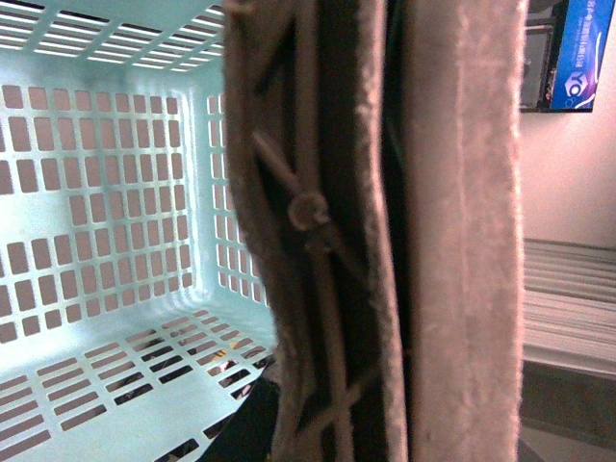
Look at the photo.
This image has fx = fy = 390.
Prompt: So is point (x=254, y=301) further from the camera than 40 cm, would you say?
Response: nope

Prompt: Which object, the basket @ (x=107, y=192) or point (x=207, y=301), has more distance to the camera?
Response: point (x=207, y=301)

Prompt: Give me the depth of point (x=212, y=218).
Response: 34.0 cm

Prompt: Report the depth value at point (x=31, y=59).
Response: 23.6 cm

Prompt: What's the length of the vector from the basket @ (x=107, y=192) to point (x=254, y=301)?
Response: 14.3 cm

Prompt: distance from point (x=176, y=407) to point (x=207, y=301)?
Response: 12.3 cm

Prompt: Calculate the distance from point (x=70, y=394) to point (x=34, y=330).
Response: 6.1 cm

